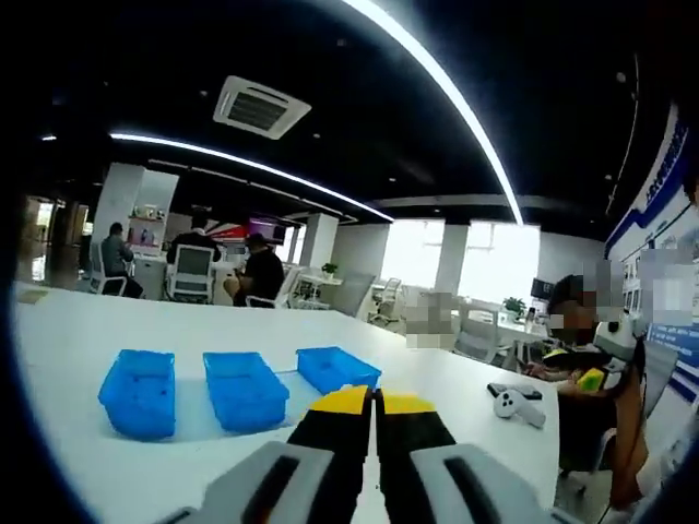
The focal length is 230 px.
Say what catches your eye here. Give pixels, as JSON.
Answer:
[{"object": "seated person", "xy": [627, 435]}]

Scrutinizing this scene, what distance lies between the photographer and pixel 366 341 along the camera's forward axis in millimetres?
853

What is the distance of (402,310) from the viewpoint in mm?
4501

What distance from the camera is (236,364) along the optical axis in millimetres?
384

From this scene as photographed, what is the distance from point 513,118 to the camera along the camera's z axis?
4.963 ft

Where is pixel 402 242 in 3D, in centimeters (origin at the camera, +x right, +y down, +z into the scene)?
(82.8, -98.4, 539.0)

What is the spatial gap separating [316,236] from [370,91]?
13.219 feet

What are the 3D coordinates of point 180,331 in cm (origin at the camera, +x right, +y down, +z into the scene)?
(-53.7, 13.5, 49.1)

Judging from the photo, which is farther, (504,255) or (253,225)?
(504,255)

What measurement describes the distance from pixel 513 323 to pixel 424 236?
3.300 m

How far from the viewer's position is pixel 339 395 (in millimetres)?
98

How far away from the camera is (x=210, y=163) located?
3.256 metres

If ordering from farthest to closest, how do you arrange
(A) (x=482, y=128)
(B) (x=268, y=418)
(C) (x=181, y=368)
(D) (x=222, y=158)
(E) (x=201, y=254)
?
1. (D) (x=222, y=158)
2. (E) (x=201, y=254)
3. (A) (x=482, y=128)
4. (C) (x=181, y=368)
5. (B) (x=268, y=418)

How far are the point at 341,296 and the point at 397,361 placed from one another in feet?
3.848

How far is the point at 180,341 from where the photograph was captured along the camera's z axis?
439 millimetres

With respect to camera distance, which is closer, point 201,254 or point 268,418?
point 268,418

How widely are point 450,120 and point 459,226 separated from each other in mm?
3071

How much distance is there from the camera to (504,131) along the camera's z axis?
5.844 feet
